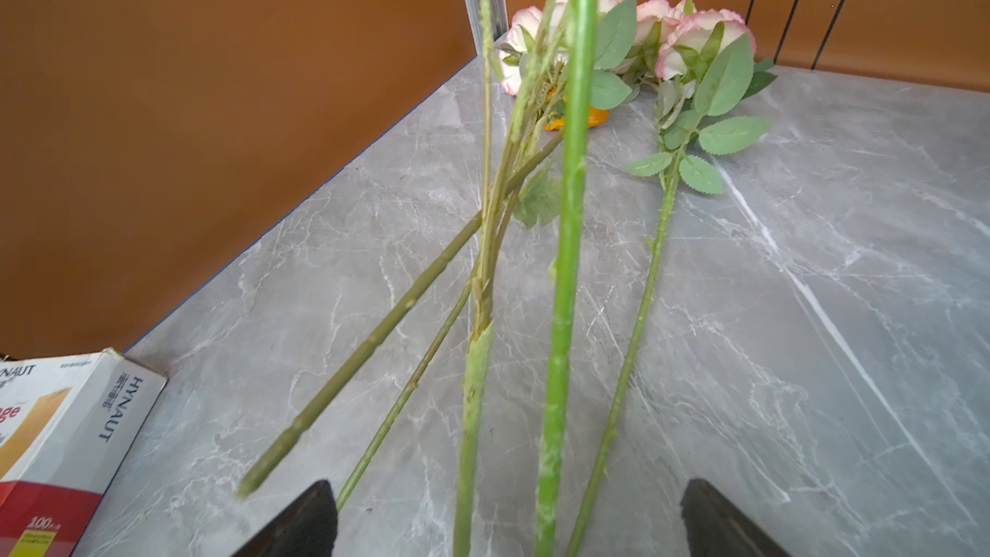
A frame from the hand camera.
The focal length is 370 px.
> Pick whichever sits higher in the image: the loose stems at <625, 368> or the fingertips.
The loose stems at <625, 368>.
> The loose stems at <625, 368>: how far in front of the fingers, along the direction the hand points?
~11.3 centimeters.
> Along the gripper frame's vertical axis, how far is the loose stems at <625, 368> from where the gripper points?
Down by 5.1 centimeters.
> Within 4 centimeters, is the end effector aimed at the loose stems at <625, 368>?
No.
